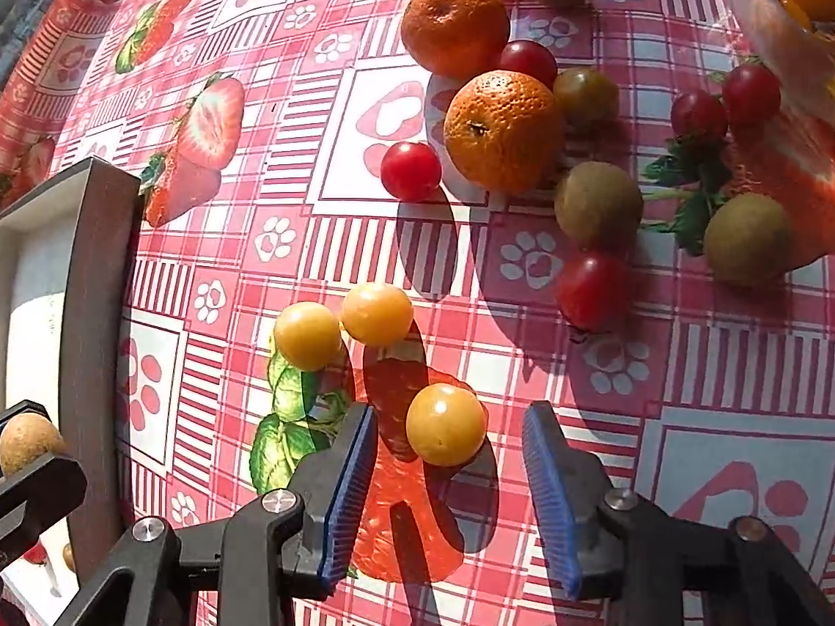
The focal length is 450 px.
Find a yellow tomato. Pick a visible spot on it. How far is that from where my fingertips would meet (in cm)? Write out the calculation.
Where the fingertips would meet: pixel (451, 426), depth ≈ 12.9 cm
Yellow tomato: pixel (444, 418), depth ≈ 11.8 cm
Forward = object depth − fingertip depth = 11.8 − 12.9 = -1.1 cm
Right of the fingertips ≈ -0.2 cm
Down from the fingertips ≈ -0.5 cm
Total distance = √(forward² + right² + down²) = √((-1.1)² + (-0.2)² + (-0.5)²) = 1.2 cm
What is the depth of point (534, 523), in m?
0.120
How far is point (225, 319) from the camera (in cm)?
16.6
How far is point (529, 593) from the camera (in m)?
0.116
